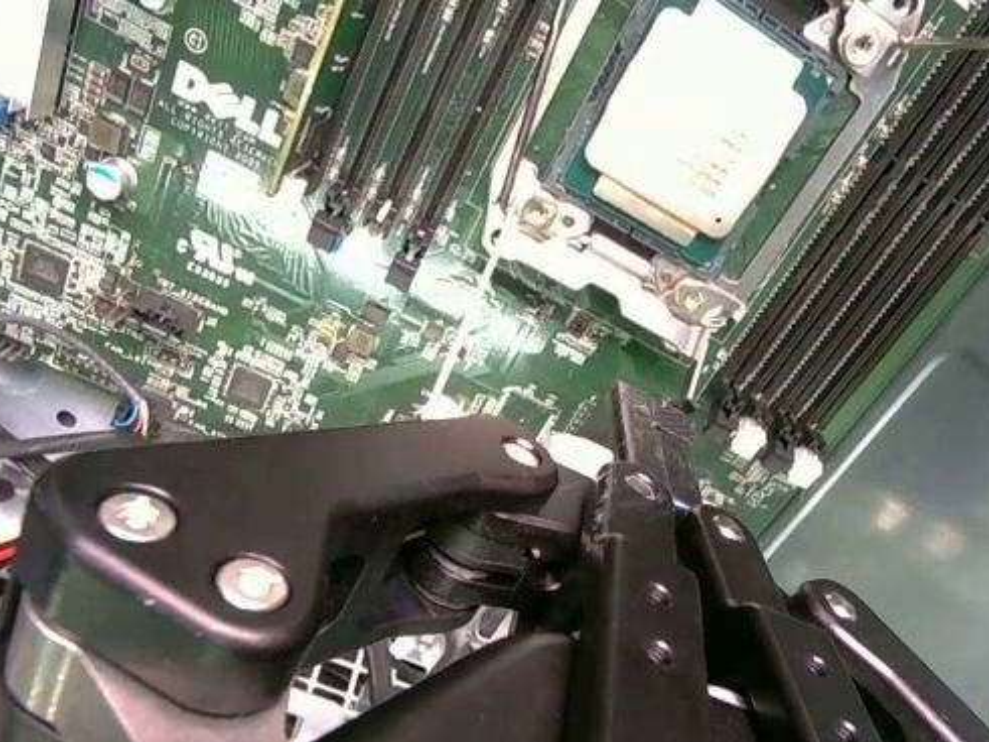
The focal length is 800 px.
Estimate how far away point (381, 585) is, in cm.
10.6
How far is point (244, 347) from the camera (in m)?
0.223
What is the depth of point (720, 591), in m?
0.111
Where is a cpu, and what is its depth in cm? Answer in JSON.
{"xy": [712, 111], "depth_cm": 18.6}
